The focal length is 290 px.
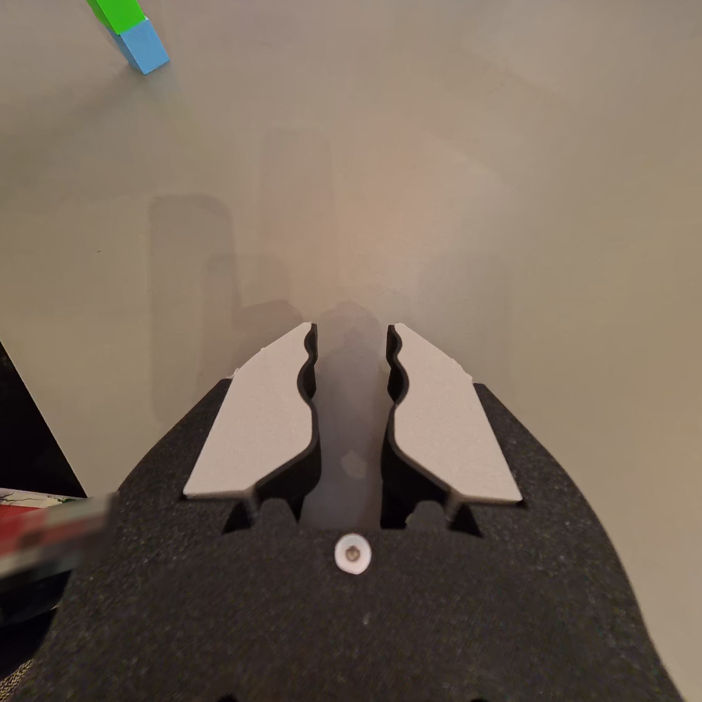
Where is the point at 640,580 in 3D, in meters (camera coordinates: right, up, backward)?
(0.122, -0.096, -0.124)

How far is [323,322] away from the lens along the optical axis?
0.167 metres

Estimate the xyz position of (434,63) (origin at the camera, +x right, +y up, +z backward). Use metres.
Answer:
(0.064, 0.221, -0.226)

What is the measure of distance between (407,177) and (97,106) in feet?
0.816

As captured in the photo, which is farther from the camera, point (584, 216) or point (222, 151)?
point (222, 151)

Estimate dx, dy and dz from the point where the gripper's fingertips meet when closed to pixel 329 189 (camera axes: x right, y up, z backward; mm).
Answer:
(-15, 97, -52)

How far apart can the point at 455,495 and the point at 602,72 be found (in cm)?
32.1

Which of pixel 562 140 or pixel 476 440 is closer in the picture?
pixel 476 440

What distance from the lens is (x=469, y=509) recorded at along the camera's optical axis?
0.198 ft

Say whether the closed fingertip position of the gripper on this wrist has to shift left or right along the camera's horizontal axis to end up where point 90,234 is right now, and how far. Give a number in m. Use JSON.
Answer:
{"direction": "left", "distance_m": 0.171}

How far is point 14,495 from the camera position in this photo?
0.205 m

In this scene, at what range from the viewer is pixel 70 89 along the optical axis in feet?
0.776

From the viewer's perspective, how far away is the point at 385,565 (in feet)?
0.158

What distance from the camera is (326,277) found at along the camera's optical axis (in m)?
0.176

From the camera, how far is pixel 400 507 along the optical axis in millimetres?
136

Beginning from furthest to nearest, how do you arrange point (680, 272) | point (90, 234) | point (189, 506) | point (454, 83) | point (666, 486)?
point (454, 83)
point (90, 234)
point (680, 272)
point (666, 486)
point (189, 506)

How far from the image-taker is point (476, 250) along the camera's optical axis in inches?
6.93

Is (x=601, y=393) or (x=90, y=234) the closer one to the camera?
(x=601, y=393)

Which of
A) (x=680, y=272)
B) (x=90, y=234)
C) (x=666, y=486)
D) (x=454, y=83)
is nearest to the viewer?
(x=666, y=486)

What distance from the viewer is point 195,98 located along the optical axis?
0.227 meters

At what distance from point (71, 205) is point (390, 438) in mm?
266

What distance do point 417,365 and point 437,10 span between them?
32.7 cm

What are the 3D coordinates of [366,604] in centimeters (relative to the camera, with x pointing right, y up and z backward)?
(0.2, -3.8, -4.4)

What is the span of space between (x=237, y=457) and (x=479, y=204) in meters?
0.198

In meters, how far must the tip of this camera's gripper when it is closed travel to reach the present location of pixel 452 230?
0.096

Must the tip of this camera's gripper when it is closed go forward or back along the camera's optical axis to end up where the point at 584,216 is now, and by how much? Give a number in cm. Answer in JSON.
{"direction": "forward", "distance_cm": 3.6}

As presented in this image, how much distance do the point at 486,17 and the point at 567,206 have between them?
19.2cm
